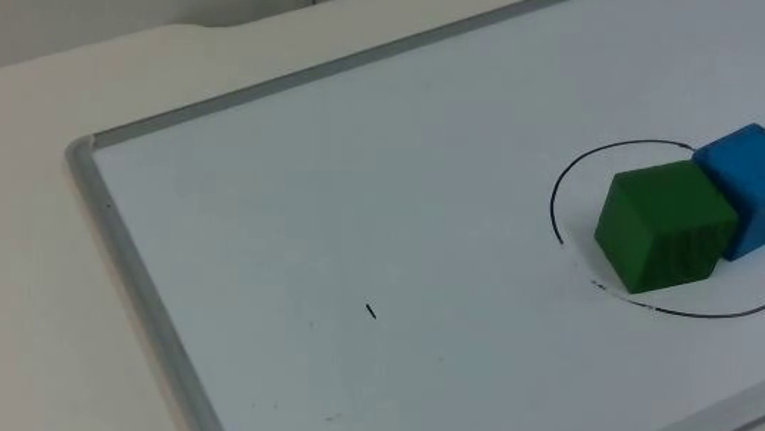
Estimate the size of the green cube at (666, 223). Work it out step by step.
True size ≈ 6.8 cm
Edge pixels: (655, 168), (678, 284)
Size in the image = √((678 − 655)² + (284 − 168)²) = 118 px
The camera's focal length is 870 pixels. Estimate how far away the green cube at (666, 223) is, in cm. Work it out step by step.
Depth = focal length × true size ÷ size in the image = 870 × 6.8 ÷ 118 = 50.1 cm
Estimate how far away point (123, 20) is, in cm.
71.6
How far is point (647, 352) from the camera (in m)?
0.484
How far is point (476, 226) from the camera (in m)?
0.552
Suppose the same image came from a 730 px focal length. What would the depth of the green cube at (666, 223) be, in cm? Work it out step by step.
Depth = focal length × true size ÷ size in the image = 730 × 6.8 ÷ 118 = 42.1 cm
